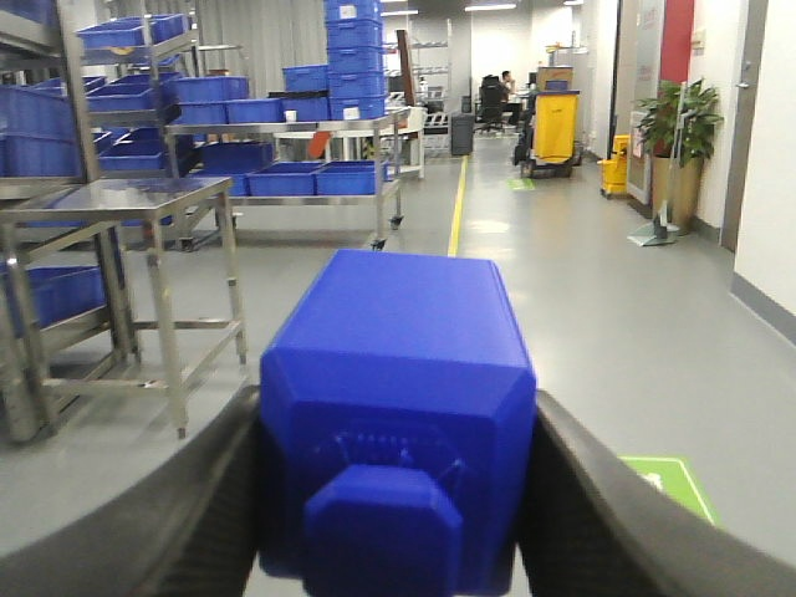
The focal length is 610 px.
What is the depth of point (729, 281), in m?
3.338
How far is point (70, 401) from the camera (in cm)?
232.6
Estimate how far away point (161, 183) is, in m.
2.346
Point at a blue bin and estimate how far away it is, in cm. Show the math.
Position in the image: (398, 361)
Endpoints: (258, 419), (532, 433)
Size in pixels = √((532 − 258)² + (433 − 419)²) = 274 px
Real size ≈ 4.4 cm
Depth = focal length × real size ÷ size in pixels = 610 × 4.4 ÷ 274 = 9.8 cm
